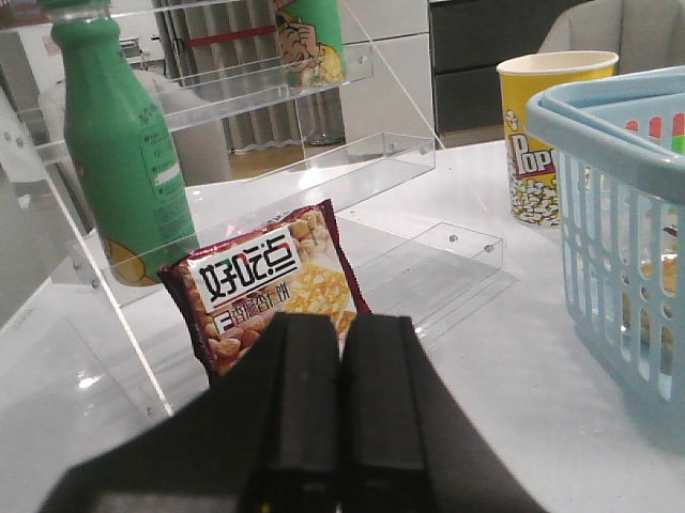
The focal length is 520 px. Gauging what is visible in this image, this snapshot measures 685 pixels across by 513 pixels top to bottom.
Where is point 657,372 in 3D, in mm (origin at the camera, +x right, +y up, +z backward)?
(187, -83, -315)

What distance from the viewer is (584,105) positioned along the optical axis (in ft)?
1.32

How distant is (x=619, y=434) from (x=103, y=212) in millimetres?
367

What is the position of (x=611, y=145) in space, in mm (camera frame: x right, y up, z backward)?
(138, 45, -272)

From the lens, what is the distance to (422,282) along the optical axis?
1.745ft

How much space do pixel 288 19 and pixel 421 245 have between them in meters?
0.28

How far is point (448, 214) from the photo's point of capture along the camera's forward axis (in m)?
0.68

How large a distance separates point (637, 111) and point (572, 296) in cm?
15.0

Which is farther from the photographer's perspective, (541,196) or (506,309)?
(541,196)

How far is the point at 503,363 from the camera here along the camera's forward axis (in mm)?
406

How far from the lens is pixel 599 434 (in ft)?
1.10

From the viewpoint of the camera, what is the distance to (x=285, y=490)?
0.235ft

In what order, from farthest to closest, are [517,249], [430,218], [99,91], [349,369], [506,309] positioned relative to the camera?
1. [430,218]
2. [517,249]
3. [506,309]
4. [99,91]
5. [349,369]

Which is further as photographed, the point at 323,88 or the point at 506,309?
the point at 323,88

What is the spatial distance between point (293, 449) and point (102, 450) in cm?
36.7

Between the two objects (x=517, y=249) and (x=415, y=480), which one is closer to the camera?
(x=415, y=480)

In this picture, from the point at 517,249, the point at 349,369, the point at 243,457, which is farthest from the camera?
the point at 517,249

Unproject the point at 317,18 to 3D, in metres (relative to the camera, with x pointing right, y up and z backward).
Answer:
(-0.025, 0.204, -0.502)

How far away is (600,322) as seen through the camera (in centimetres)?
37.5

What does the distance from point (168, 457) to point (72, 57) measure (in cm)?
33.1

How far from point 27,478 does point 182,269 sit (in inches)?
7.15

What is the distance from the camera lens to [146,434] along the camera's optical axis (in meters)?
0.07

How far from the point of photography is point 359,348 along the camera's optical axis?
9.8cm
